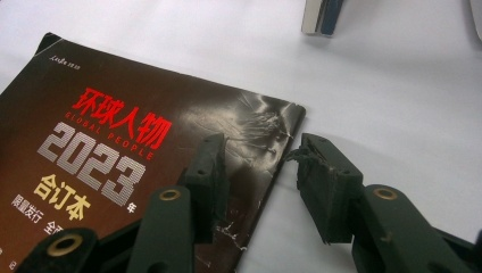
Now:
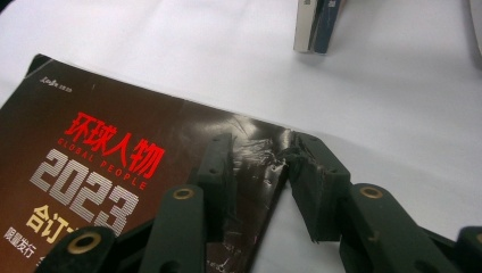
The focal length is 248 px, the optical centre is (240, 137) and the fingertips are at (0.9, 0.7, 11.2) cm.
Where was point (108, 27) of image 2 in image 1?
[117, 9]
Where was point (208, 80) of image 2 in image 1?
[216, 59]
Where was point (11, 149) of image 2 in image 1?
[18, 122]
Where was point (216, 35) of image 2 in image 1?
[225, 18]
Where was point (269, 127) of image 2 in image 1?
[274, 102]
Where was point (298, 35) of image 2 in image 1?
[306, 17]
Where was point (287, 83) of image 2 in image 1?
[294, 64]
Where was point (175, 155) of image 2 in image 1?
[182, 127]
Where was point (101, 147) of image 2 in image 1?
[109, 120]
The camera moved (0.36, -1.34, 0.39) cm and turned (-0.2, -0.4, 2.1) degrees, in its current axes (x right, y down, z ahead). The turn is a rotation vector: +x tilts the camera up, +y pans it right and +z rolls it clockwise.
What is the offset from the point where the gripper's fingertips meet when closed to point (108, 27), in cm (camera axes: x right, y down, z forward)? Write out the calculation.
Match in image 1: (117, 9)
Lens distortion: small
Corrected for the turn = (117, 9) rotated by (0.2, 0.4, -2.1) degrees = (114, 13)
Parallax in y = 13 - 27 = -14 px
Pixels from centre = 13 - 137 = -124 px
Depth = (focal length * move down - pixels from centre * move ahead) / parallax = (248 * (-1.34) - (-124) * 0.39) / (-14) = (-332.32 - (-48.36)) / (-14) = -283.96 / (-14) = 20.3 cm
Right of the camera = (x - centre x) * depth / focal length = (108 - 240) * 20.3 / 248 = -10.8 cm
Down from the camera = (y - centre y) * depth / focal length = (27 - 137) * 20.3 / 248 = -9.0 cm
From the fingertips = (right, down, depth) - fingertips = (-10.8, -9.0, 20.3) - (0.9, 0.7, 11.2) = (-11.7, -9.7, 9.1) cm
Between the fingers? no
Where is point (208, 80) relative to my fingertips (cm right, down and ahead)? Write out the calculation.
Match in image 1: (216, 59)
Lens distortion: small
Corrected for the turn = (216, 59) rotated by (0.2, 0.4, -2.1) degrees = (215, 59)
Parallax in y = 59 - 80 = -21 px
Pixels from centre = 59 - 137 = -78 px
Depth = (focal length * move down - pixels from centre * move ahead) / parallax = (248 * (-1.34) - (-78) * 0.39) / (-21) = (-332.32 - (-30.42)) / (-21) = -301.9 / (-21) = 14.4 cm
Right of the camera = (x - centre x) * depth / focal length = (208 - 240) * 14.4 / 248 = -1.9 cm
Down from the camera = (y - centre y) * depth / focal length = (80 - 137) * 14.4 / 248 = -3.3 cm
From the fingertips = (right, down, depth) - fingertips = (-1.9, -3.3, 14.4) - (0.9, 0.7, 11.2) = (-2.8, -4.0, 3.2) cm
Between the fingers? no
